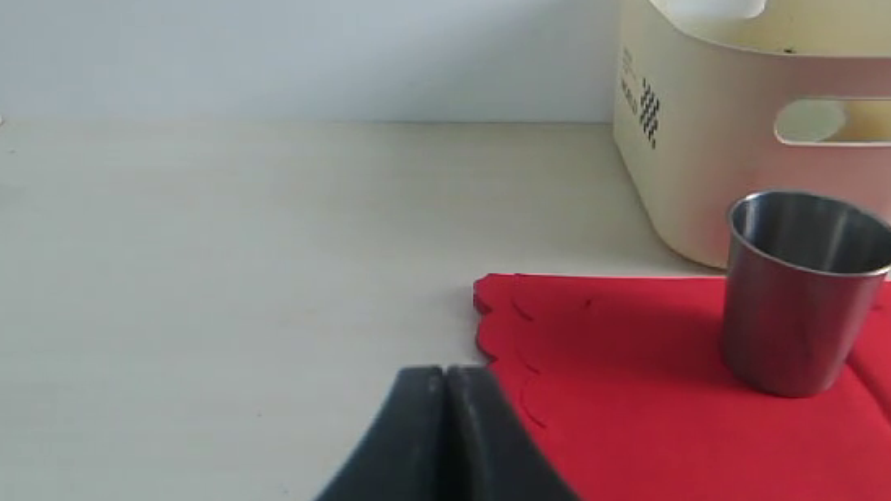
Q1. How far are the pincers' tips from the steel cup?
(A) 16.1 cm (B) 27.2 cm
A1. (B)

